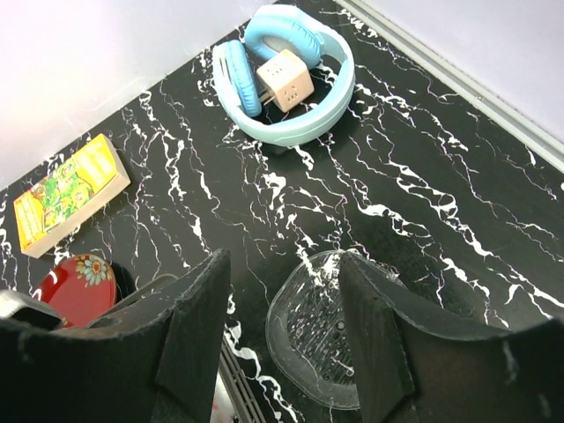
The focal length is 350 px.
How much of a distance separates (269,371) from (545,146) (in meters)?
0.39

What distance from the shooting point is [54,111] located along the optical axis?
61.3 centimetres

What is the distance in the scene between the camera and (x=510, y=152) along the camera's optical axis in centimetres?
38.7

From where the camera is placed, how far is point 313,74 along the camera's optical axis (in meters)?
0.54

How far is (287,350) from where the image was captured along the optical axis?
36.8cm

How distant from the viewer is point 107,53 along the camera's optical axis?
58.3cm

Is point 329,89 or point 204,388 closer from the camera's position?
point 204,388

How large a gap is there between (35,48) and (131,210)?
0.961 feet

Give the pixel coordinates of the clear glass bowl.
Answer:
[330,335]

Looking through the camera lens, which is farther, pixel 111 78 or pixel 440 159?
pixel 111 78

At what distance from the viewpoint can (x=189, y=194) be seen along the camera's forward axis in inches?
20.15

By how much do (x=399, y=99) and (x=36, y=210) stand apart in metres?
0.60

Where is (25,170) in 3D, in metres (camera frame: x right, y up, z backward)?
(-0.510, 0.088, -0.670)

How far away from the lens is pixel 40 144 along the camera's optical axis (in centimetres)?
64.5

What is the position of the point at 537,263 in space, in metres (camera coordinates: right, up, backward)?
(0.246, -0.047, -0.334)

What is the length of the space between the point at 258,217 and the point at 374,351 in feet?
1.22

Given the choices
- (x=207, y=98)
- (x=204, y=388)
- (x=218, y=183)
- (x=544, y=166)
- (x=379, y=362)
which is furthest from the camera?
(x=207, y=98)

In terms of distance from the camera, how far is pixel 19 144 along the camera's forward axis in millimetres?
628
